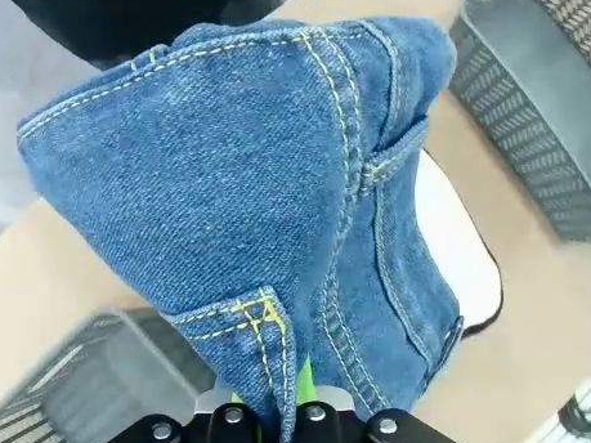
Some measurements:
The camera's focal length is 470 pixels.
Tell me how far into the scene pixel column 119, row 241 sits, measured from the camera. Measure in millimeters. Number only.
99

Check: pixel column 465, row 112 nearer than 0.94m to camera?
yes

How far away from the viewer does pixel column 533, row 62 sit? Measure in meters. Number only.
0.508

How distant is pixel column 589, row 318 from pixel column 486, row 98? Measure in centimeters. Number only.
30.5

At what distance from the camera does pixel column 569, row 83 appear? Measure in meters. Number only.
0.509

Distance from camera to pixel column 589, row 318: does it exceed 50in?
no

